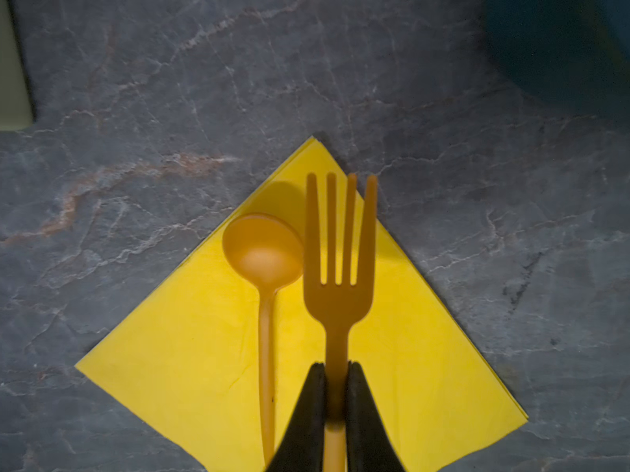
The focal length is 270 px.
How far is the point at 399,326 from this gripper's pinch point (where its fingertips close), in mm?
67

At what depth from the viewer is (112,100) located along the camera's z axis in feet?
0.437

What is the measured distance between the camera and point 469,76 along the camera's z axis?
4.32 inches

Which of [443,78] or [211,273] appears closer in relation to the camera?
[443,78]

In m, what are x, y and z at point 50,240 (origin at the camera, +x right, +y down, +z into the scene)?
(-0.149, 0.002, 0.161)

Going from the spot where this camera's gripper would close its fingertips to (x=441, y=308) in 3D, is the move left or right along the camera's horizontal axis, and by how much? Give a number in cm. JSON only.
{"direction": "right", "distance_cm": 6.4}

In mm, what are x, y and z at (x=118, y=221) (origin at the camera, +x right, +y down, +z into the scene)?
(-106, -8, 152)

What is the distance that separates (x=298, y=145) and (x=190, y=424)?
186 millimetres

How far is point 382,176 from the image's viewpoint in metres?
0.127

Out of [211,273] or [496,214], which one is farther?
[211,273]

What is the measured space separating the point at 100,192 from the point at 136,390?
121 millimetres

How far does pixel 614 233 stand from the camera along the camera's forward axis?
0.121 metres

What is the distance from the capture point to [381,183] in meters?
0.128

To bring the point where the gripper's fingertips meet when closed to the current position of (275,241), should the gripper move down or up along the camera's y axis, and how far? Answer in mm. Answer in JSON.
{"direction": "up", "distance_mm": 45}

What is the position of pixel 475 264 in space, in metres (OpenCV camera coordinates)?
(0.085, 0.014, 0.134)

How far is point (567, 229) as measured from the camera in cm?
12.3

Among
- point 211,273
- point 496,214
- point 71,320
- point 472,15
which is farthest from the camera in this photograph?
point 71,320

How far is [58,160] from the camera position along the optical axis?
14.6 centimetres

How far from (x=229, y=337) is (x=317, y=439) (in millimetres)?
112

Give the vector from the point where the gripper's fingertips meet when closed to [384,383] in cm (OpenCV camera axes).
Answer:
(3.7, 3.6, 6.6)

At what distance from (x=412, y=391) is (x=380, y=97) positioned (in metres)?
0.156

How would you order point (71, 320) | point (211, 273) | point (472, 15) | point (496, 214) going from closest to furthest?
point (472, 15)
point (496, 214)
point (211, 273)
point (71, 320)

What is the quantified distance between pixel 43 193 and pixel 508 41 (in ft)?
0.754

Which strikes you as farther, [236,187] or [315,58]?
[236,187]

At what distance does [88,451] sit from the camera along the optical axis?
21.2cm

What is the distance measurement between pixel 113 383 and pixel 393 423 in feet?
0.599

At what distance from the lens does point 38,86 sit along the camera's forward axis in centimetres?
13.5
